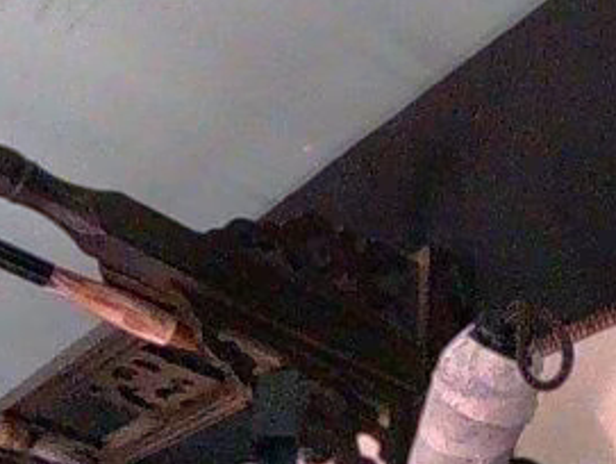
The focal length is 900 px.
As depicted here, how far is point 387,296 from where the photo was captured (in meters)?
0.299

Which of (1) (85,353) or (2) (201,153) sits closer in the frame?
(1) (85,353)

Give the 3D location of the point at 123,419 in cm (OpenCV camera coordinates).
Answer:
(-6.9, 7.0, 35.1)

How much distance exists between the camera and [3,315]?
663mm

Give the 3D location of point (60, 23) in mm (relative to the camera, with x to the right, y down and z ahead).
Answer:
(-115, -97, 412)

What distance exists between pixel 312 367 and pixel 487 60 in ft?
0.571

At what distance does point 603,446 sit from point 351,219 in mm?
197

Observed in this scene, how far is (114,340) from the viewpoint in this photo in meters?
0.295

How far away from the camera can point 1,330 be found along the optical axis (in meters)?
0.685

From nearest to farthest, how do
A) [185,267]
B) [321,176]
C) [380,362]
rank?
1. [185,267]
2. [380,362]
3. [321,176]

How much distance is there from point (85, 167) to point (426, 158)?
0.211 m

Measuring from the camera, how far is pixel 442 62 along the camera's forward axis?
1.328 feet

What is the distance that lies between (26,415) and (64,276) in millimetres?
126

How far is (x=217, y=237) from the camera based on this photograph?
26.0 cm

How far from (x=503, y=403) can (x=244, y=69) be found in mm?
304

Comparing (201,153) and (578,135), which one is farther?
(201,153)

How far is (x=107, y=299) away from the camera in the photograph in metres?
0.251

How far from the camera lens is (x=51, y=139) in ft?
1.600

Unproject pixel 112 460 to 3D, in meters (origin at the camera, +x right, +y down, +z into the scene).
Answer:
(-0.077, 0.089, 0.369)

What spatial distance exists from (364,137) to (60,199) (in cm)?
23.0

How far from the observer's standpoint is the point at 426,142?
0.392 meters

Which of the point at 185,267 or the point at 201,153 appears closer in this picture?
the point at 185,267

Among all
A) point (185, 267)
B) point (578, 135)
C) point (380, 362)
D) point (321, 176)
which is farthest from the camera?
point (321, 176)
